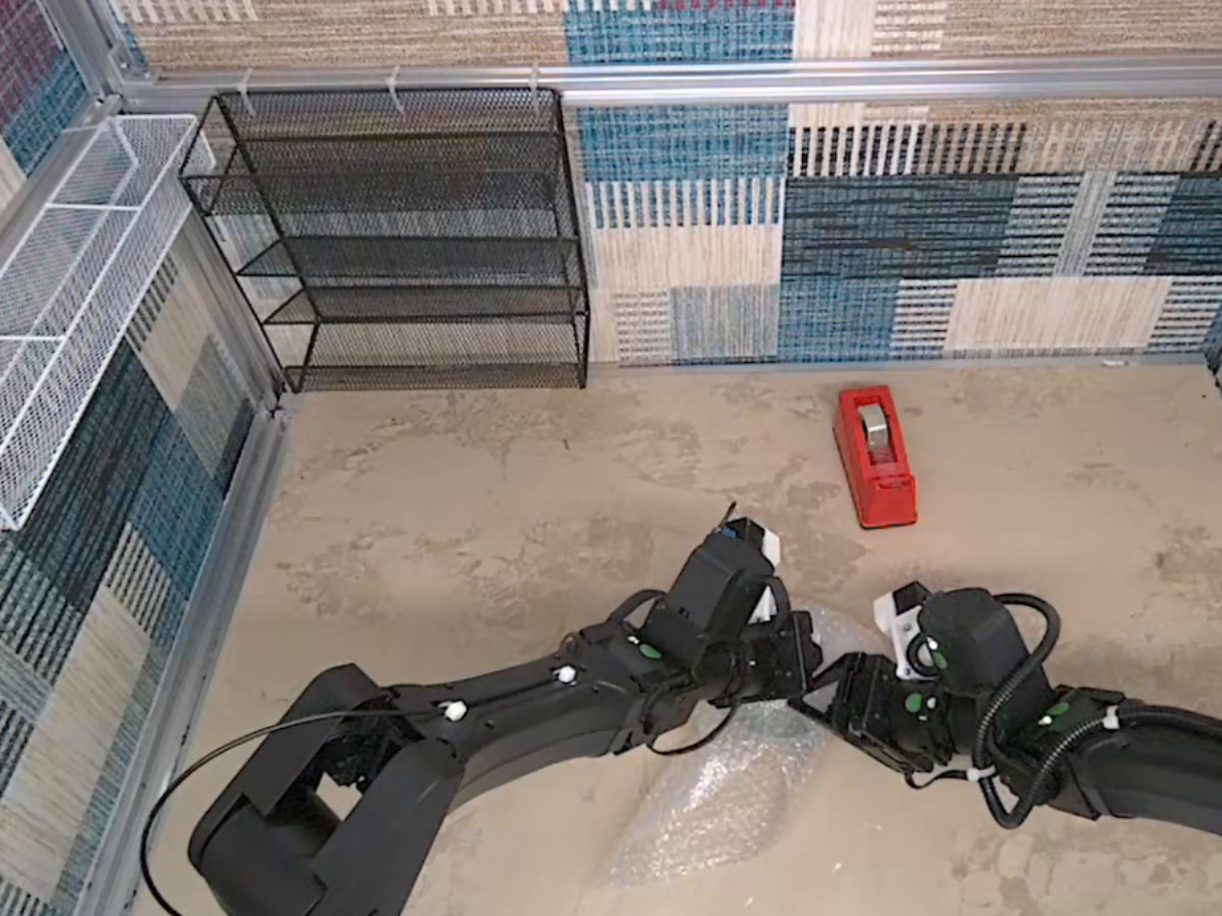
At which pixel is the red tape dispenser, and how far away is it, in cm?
(866, 423), 108.0 cm
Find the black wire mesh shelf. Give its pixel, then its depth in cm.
(394, 240), 112.1 cm
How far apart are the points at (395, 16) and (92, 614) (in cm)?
61.4
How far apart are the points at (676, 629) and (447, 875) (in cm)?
34.0
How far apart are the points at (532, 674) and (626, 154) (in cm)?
63.3
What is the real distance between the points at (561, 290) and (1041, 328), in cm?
58.8
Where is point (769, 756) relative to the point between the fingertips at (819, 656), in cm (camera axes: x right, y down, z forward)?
-4.7, 7.6, -4.3
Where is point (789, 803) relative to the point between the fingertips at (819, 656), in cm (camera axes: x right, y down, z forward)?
-3.0, 12.0, -3.3
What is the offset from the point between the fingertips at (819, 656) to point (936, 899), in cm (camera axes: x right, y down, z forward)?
9.3, 19.4, -4.9
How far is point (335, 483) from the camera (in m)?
1.133
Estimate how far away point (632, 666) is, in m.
0.656
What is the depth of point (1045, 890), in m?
0.850
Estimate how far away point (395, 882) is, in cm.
48.4
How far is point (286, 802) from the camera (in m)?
0.494
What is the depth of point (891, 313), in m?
1.222
